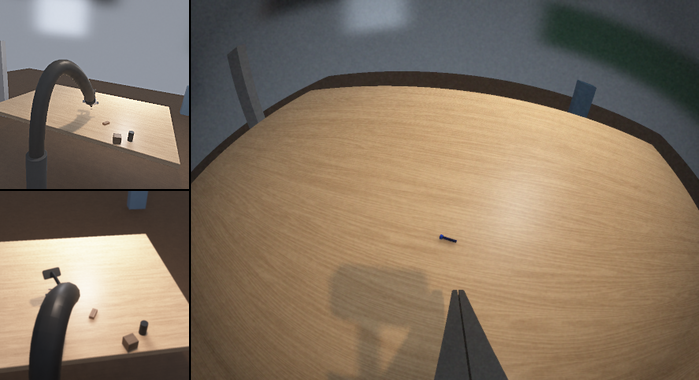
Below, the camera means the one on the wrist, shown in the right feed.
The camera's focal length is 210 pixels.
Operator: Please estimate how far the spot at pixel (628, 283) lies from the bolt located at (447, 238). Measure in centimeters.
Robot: 20.9 cm
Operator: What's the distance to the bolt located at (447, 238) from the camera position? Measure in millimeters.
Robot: 186 mm
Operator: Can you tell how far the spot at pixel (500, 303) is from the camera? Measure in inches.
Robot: 5.7 in
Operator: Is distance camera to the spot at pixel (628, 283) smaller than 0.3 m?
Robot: Yep
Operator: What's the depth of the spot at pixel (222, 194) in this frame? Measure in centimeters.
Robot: 21.2 cm
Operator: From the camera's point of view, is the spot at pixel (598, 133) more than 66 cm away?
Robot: Nope
